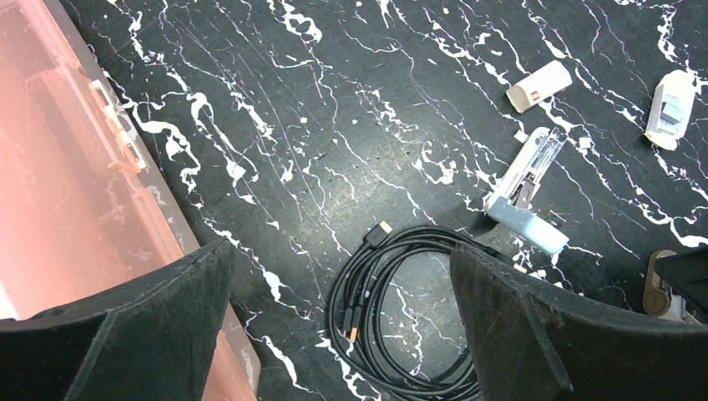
**Please identify which of the spot at column 444, row 262 and the spot at column 567, row 327 is nearest the camera.**
the spot at column 567, row 327

**What's the z-distance of the spot at column 78, row 148 from the camera?**
roughly 22.3 centimeters

**Give me the range from the camera to the spot at column 526, row 130.**
roughly 36.1 centimeters

**Need depth of the spot at column 110, row 122 from the camera.**
roughly 22.4 centimeters

**Which sits in front relative to the camera, the spot at column 128, row 141 or the spot at column 490, row 294?**
the spot at column 490, row 294

